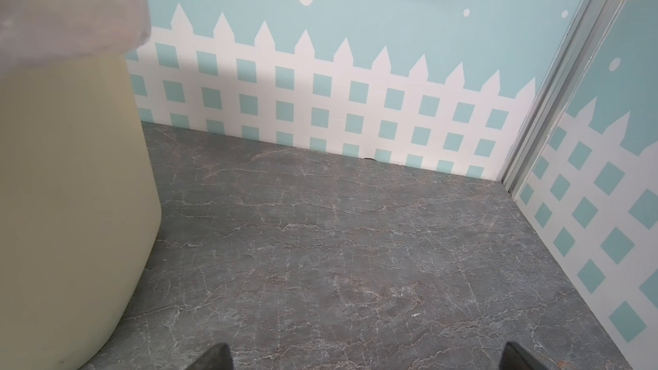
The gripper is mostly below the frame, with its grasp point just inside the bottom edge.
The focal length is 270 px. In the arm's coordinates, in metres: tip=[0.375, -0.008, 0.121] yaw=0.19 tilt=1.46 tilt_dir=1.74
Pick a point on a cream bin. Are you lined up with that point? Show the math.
Cream bin: pixel (58, 206)
Spot straight below the gripper: below the picture
Offset right in the picture ≈ -0.157 m
Offset up in the picture ≈ 0.061 m
Picture right, in the arm's axes = (cos(yaw), sin(yaw)) = (cos(0.19), sin(0.19)) = (0.982, 0.189)
Picture up, in the arm's axes = (-sin(yaw), cos(yaw)) = (-0.189, 0.982)
Move = offset right × picture right + offset up × picture up = -0.157 × (0.982, 0.189) + 0.061 × (-0.189, 0.982) = (-0.166, 0.030) m
New position = tip + move = (0.375, -0.008) + (-0.166, 0.030) = (0.209, 0.022) m
Distance to move = √((-0.166)² + 0.030²) = 0.169 m
Lined up (within 0.02 m)? 0.169 ≥ 0.02, so no
